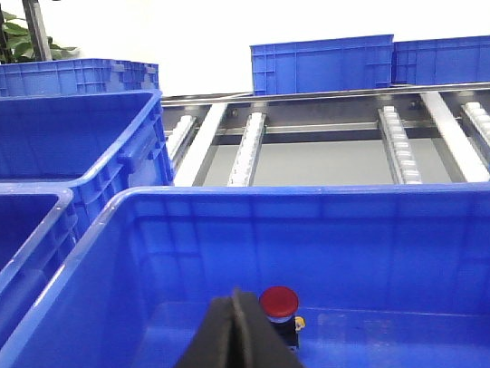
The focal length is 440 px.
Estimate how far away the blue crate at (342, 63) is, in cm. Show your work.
Real size: about 41.6 cm
Opposite edges: (253, 71), (390, 60)
Apparent size = sqrt((390 - 253)^2 + (71 - 60)^2) = 137 px
Depth = focal length * real size / apparent size = 440 * 41.6 / 137 = 133.6 cm
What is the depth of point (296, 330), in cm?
44.8
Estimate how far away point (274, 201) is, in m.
0.444
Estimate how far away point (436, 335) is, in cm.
46.8
